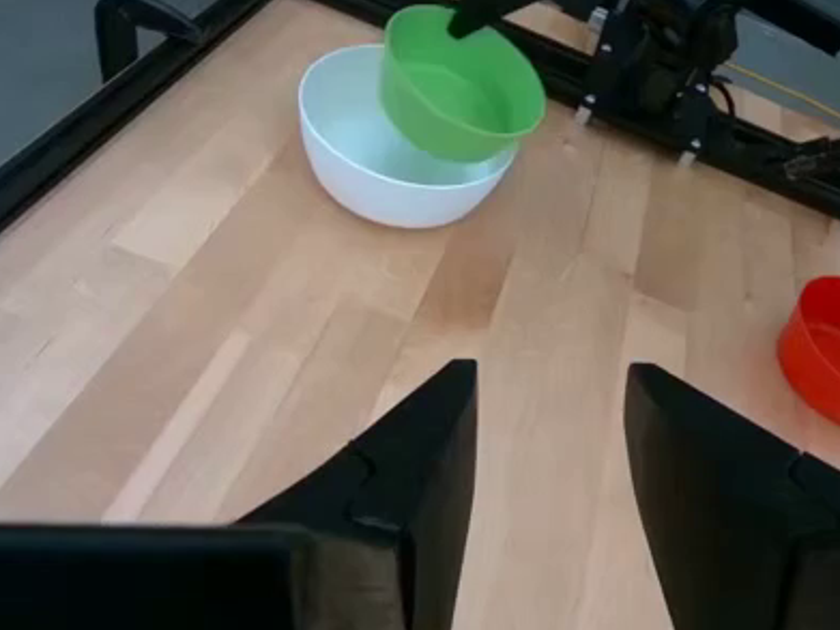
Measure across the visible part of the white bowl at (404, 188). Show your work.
Real size ≈ 15.0 cm
Edge pixels: (302, 80), (471, 209)
Size in pixels = √((471 − 302)² + (209 − 80)²) = 213 px
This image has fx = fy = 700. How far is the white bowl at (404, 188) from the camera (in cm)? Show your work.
Depth = focal length × real size ÷ size in pixels = 700 × 15.0 ÷ 213 = 49.3 cm
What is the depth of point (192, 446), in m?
0.355
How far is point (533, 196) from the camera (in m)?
0.566
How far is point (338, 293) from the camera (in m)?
0.445
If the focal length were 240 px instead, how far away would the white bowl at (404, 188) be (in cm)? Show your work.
Depth = focal length × real size ÷ size in pixels = 240 × 15.0 ÷ 213 = 16.9 cm
